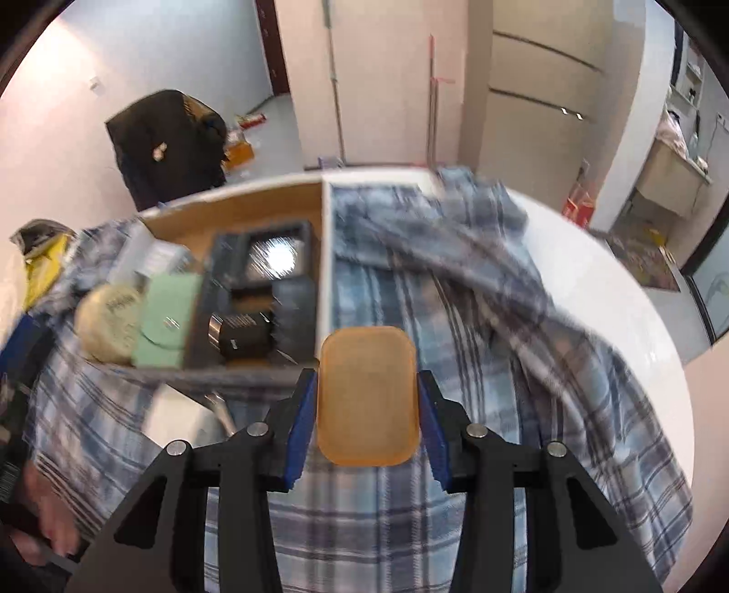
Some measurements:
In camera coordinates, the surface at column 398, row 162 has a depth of 152.0 centimetres.
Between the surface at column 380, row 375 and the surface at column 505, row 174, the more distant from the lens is the surface at column 505, row 174.
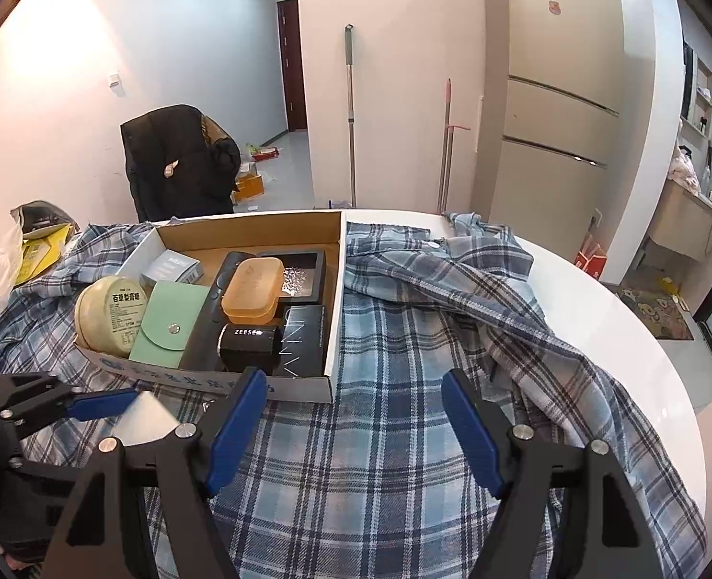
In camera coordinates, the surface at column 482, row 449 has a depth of 7.0 centimetres.
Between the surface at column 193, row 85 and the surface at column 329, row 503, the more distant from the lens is the surface at column 193, row 85.
